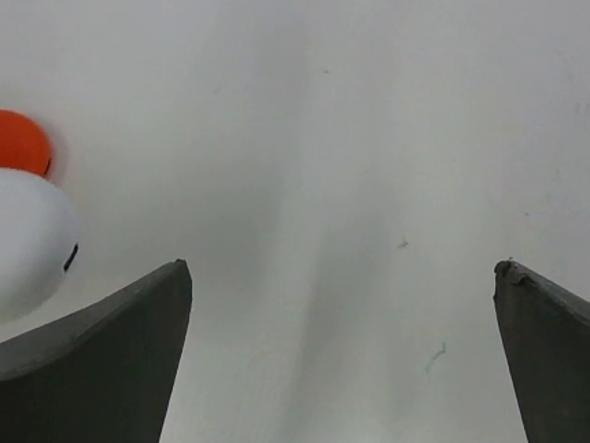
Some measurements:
Q: depth from camera for pixel <441, 280>
A: 269 mm
Q: Pixel <247, 309> is less than 100 mm from camera, true? (Y/N)
A: N
Q: Give me the range from the camera to pixel <235, 295>.
A: 267 mm
